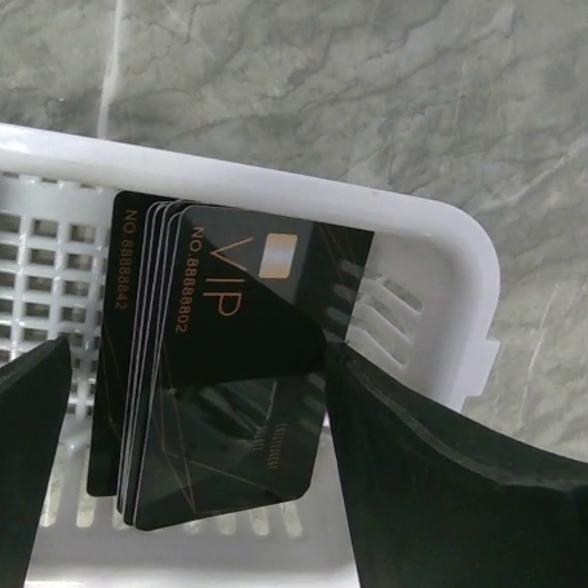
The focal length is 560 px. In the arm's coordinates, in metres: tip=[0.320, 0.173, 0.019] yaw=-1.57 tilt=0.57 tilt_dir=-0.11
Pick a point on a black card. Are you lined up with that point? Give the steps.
Black card: at (266, 269)
Where the gripper would land: (192, 353)
Gap right in the picture ~ 0.016 m
Gap up in the picture ~ 0.028 m
Picture right, in the arm's axes = (cos(yaw), sin(yaw)) = (cos(-1.57), sin(-1.57)) = (0.001, -1.000)
Picture up, in the arm's axes = (-sin(yaw), cos(yaw)) = (1.000, 0.001)
Move = gap right * picture right + gap up * picture up = 0.016 * (0.001, -1.000) + 0.028 * (1.000, 0.001) = (0.028, -0.016) m
Goal = tip + move = (0.320, 0.173) + (0.028, -0.016) = (0.348, 0.157) m
Distance to move = sqrt(0.028**2 + (-0.016)**2) = 0.032 m
Lined up (within 0.02 m)? 0.032 >= 0.02, so no
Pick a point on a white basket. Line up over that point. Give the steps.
White basket: at (262, 551)
Where the gripper would land: (192, 353)
Gap right in the picture ~ 0.017 m
Gap up in the picture ~ -0.049 m
Picture right, in the arm's axes = (cos(yaw), sin(yaw)) = (cos(-1.57), sin(-1.57)) = (0.001, -1.000)
Picture up, in the arm's axes = (-sin(yaw), cos(yaw)) = (1.000, 0.001)
Move = gap right * picture right + gap up * picture up = 0.017 * (0.001, -1.000) + (-0.049) * (1.000, 0.001) = (-0.049, -0.017) m
Goal = tip + move = (0.320, 0.173) + (-0.049, -0.017) = (0.271, 0.156) m
Distance to move = sqrt((-0.049)**2 + (-0.017)**2) = 0.052 m
Lined up to begin with (within 0.02 m)? 0.052 >= 0.02, so no
